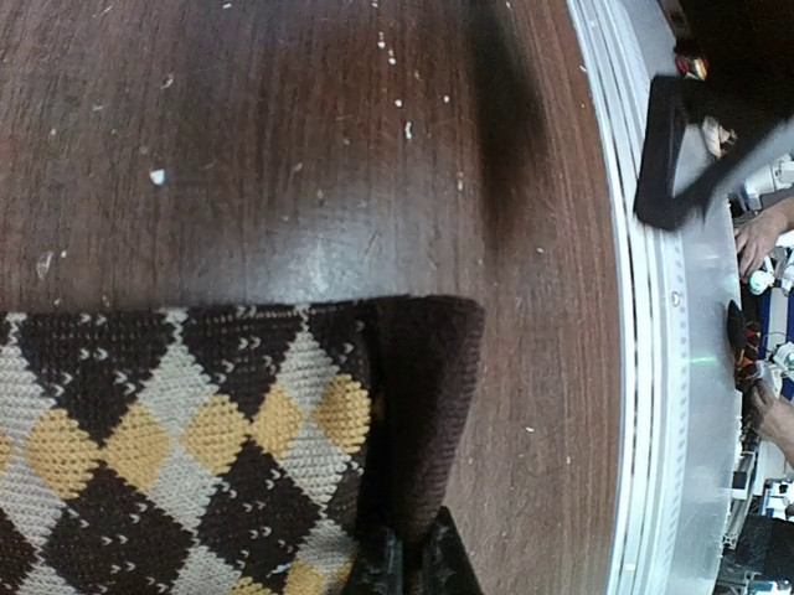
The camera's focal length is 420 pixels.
how to center the jaws on the argyle sock near (186, 434)? left or right, up or down, how much
Measure in mm. Just the number. Positive means left and down.
=> +41, -39
camera to the argyle sock near (186, 434) distance pls
Measure in mm. Just the number.
=> 66
